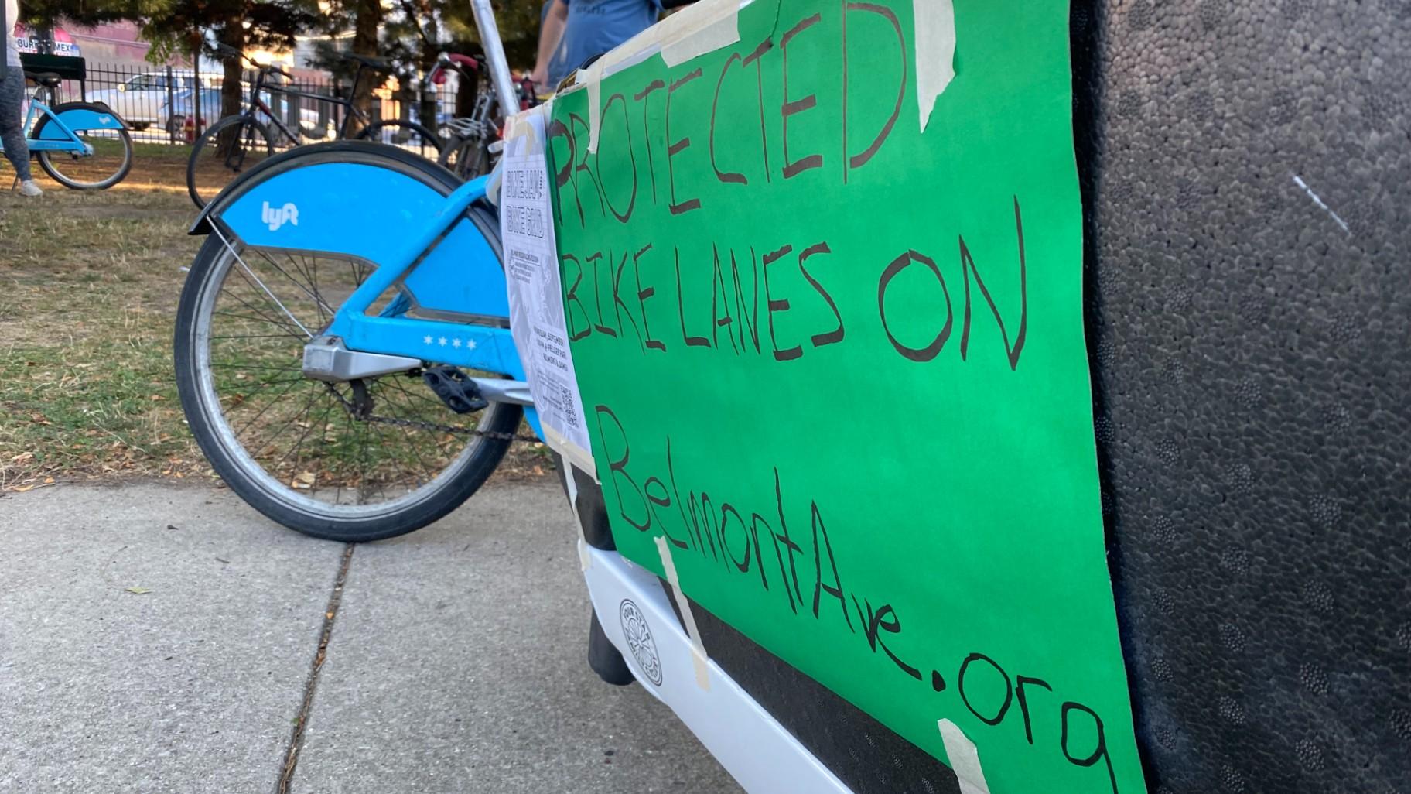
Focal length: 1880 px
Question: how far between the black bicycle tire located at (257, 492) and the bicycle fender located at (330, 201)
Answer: 0.54 meters

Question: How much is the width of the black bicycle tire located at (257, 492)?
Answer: 0.64 meters

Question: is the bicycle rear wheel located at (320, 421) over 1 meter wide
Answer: Nope

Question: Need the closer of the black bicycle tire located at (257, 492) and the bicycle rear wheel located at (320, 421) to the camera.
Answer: The black bicycle tire

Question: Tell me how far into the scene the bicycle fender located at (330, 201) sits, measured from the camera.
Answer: 3.31 meters

